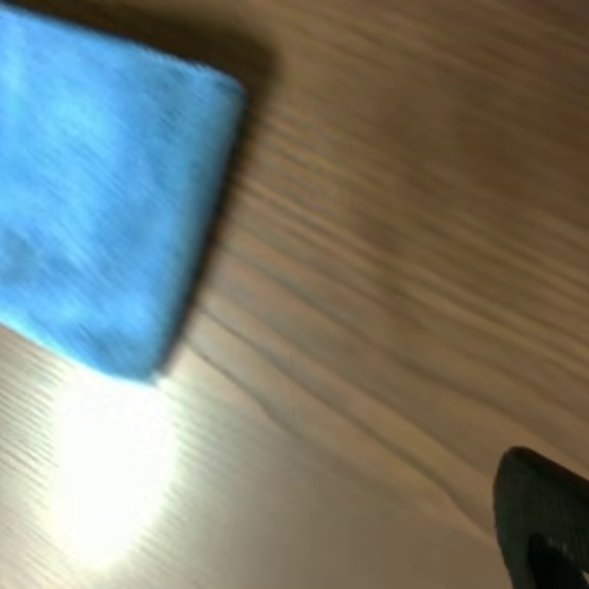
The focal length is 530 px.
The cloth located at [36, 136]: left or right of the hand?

Left

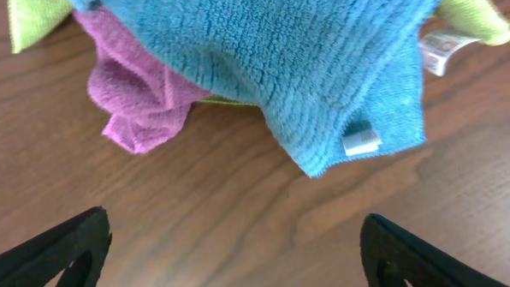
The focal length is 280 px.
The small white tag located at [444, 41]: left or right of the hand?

Right

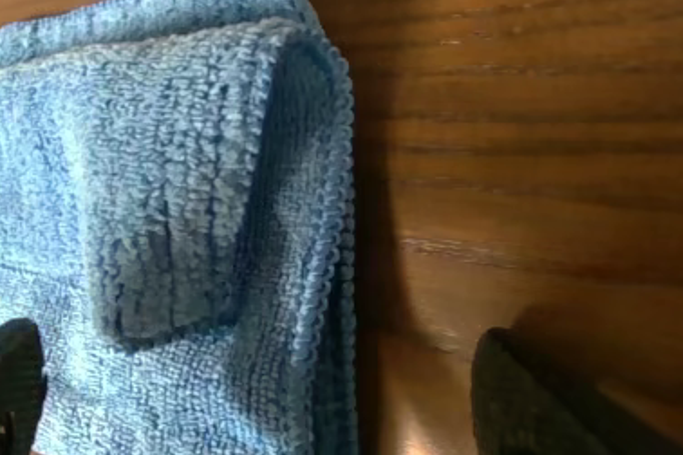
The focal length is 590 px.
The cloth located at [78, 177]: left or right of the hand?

Left

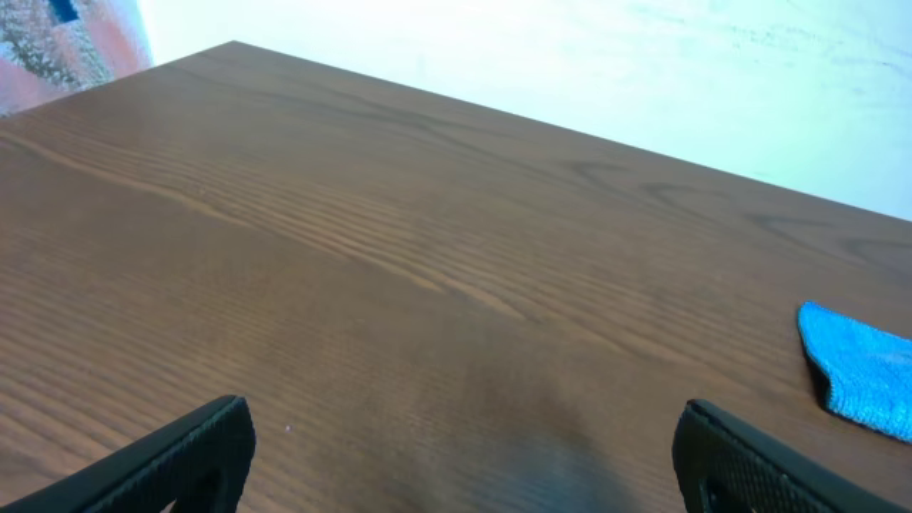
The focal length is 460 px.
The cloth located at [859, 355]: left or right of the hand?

Right

